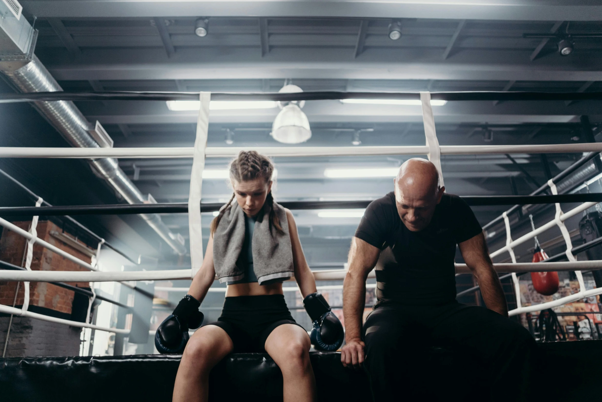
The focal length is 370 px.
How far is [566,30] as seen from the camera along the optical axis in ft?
12.6

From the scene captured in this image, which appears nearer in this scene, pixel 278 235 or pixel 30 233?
pixel 278 235

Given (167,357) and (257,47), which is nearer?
(167,357)

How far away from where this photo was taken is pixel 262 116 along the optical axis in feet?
16.1

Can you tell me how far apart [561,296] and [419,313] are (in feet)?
33.5

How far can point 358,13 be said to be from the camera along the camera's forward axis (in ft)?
10.2

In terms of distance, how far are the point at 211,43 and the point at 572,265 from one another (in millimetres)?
3836

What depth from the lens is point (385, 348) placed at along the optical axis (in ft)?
3.20

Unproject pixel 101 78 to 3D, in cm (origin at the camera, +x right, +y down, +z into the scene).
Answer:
(-223, -136, 416)

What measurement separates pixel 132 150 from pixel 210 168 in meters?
4.87

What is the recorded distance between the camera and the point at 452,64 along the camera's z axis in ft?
13.2

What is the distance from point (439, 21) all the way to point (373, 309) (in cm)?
364

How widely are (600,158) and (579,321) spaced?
5956 mm

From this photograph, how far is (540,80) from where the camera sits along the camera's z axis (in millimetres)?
4219

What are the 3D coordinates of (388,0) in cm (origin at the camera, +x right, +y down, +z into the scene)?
(70, -161, 299)

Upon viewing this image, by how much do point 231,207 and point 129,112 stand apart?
13.0 ft

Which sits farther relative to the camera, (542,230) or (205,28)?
(205,28)

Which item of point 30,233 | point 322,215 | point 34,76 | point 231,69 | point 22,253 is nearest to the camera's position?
point 30,233

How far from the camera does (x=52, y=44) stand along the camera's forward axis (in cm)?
406

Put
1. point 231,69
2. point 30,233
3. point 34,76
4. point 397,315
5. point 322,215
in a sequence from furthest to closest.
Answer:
1. point 322,215
2. point 231,69
3. point 34,76
4. point 30,233
5. point 397,315

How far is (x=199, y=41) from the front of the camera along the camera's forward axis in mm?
4031

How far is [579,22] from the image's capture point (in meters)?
3.94

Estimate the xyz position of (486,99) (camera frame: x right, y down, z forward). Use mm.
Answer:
(797, -439, 1607)
